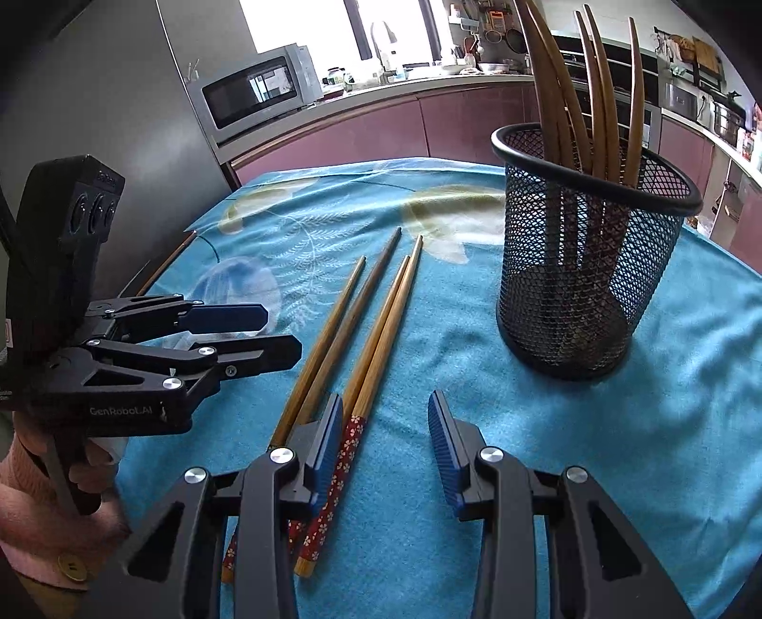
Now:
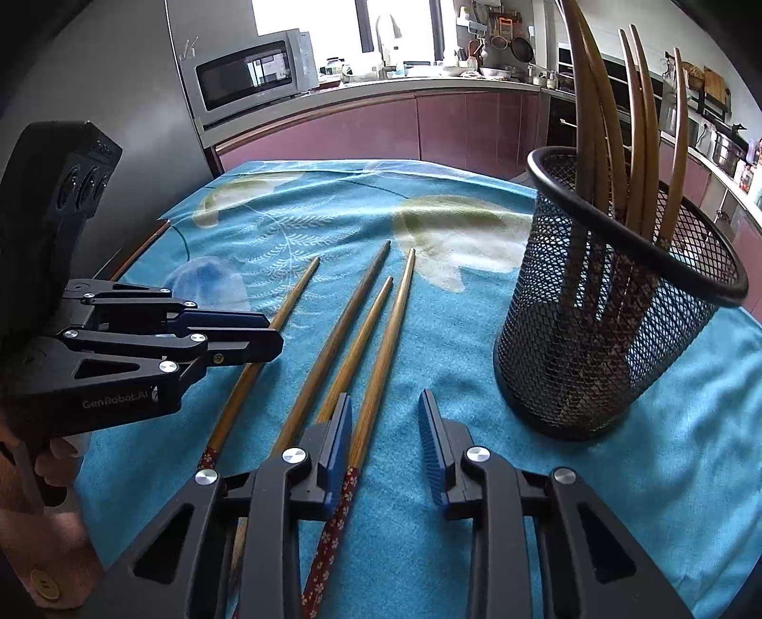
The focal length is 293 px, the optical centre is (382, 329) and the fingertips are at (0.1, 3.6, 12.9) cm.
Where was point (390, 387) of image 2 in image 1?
[406, 343]
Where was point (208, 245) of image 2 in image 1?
[236, 248]
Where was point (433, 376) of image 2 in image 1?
[443, 332]
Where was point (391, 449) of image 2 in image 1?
[408, 394]
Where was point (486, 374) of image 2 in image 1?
[490, 327]
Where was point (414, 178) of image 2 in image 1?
[420, 173]
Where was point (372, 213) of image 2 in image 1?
[383, 206]
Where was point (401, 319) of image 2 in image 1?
[410, 290]
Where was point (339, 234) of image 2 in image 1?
[355, 226]
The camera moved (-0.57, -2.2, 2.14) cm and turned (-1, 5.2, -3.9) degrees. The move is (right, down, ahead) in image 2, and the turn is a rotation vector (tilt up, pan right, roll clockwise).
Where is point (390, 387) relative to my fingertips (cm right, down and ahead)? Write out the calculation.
Match in image 1: (406, 343)
Lens distortion: small
Corrected for the turn = (406, 343) rotated by (1, -5.2, 3.9) degrees = (379, 339)
Parallax in y = 339 − 387 = -48 px
Pixels from centre = 339 − 329 = 10 px
Depth = (focal length × move down − pixels from centre × move ahead) / parallax = (293 × (-2.2) − 10 × 2.14) / (-48) = (-644.6 − 21.4) / (-48) = -666 / (-48) = 13.9 cm
Right of the camera = (x − centre x) × depth / focal length = (390 − 382) × 13.9 / 293 = 0.4 cm
Down from the camera = (y − centre y) × depth / focal length = (387 − 329) × 13.9 / 293 = 2.8 cm
Offset = (right, down, depth) − fingertips = (0.4, 2.8, 13.9) − (0.1, 3.6, 12.9) = (0.3, -0.8, 1.0) cm
Between the fingers? maybe
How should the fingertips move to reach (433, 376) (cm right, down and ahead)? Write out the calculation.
Match in image 1: (443, 332)
Lens distortion: small
Corrected for the turn = (443, 332) rotated by (1, -5.2, 3.9) degrees = (416, 330)
Parallax in y = 330 − 376 = -46 px
Pixels from centre = 330 − 329 = 1 px
Depth = (focal length × move down − pixels from centre × move ahead) / parallax = (293 × (-2.2) − 1 × 2.14) / (-46) = (-644.6 − 2.14) / (-46) = -646.74 / (-46) = 14.1 cm
Right of the camera = (x − centre x) × depth / focal length = (433 − 382) × 14.1 / 293 = 2.5 cm
Down from the camera = (y − centre y) × depth / focal length = (376 − 329) × 14.1 / 293 = 2.3 cm
Offset = (right, down, depth) − fingertips = (2.5, 2.3, 14.1) − (0.1, 3.6, 12.9) = (2.4, -1.3, 1.2) cm
Between the fingers? maybe
